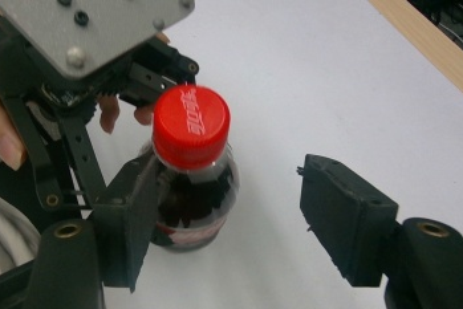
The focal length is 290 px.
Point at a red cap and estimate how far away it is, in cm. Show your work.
Location: (191, 112)
Edges: (189, 169), (194, 86)
Size in the image = sqrt((194 - 189)^2 + (169 - 86)^2) = 83 px
Physical size: about 3.5 cm
Depth = focal length * physical size / size in the image = 290 * 3.5 / 83 = 12.2 cm
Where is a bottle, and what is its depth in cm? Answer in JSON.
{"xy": [197, 175], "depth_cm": 12.9}
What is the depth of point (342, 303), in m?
0.259
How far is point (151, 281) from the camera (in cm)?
26.0
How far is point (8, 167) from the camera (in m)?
0.387
